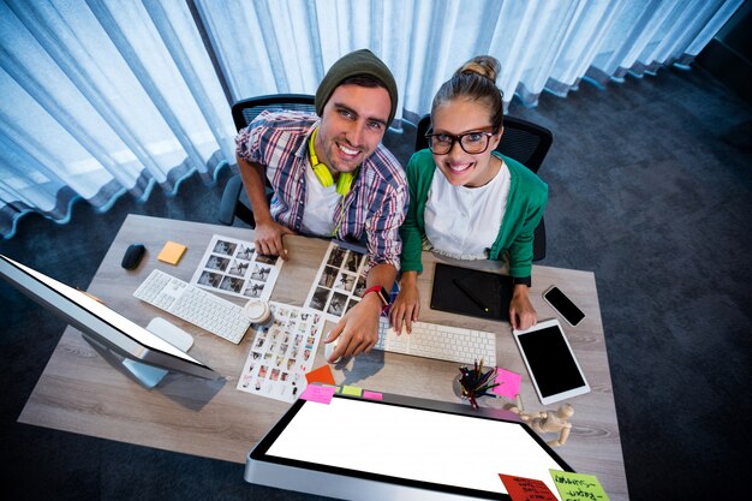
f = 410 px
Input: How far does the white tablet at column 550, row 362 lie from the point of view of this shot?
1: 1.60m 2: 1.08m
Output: 2: 1.08m
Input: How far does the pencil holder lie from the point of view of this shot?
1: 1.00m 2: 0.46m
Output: 1: 1.00m
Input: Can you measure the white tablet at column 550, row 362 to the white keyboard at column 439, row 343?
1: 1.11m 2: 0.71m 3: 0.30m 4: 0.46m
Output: 3: 0.30m
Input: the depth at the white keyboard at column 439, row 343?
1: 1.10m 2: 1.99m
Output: 1: 1.10m
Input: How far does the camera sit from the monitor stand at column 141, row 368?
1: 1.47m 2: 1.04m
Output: 2: 1.04m
